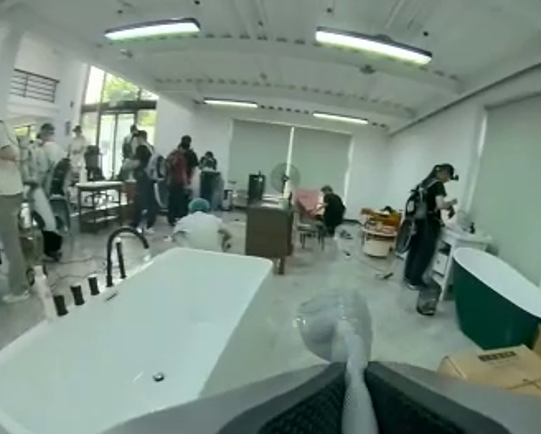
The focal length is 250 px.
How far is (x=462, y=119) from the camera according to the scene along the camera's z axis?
9.276ft

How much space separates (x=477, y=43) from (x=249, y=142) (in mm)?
4514

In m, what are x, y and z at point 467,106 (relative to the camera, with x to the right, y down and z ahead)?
(2.709, -1.724, 2.733)

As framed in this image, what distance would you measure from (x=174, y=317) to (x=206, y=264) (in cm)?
39.2

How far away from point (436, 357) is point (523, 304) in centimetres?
84.0

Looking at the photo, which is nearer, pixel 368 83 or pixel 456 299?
pixel 456 299

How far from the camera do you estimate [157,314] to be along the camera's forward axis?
139.4 centimetres

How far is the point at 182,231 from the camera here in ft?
8.45

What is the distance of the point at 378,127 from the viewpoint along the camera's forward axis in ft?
15.98

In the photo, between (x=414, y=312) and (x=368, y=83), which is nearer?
(x=414, y=312)

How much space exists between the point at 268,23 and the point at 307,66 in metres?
1.16

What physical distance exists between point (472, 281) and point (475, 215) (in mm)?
1508

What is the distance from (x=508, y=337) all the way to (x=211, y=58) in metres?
5.10

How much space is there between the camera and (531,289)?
1.26 metres

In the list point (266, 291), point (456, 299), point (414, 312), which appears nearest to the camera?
point (266, 291)

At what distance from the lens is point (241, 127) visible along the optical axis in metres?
5.50

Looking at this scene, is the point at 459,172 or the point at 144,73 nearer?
the point at 459,172

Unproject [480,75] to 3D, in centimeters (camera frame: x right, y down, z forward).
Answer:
(251.4, -195.5, 224.1)

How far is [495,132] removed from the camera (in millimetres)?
2230

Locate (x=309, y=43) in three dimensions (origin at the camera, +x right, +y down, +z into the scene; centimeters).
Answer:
(37.4, -225.3, 292.5)

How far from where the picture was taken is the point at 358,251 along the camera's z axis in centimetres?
395.4

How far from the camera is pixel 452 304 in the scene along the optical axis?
6.956ft

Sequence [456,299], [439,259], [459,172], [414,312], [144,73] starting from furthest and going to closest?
[144,73], [459,172], [439,259], [414,312], [456,299]
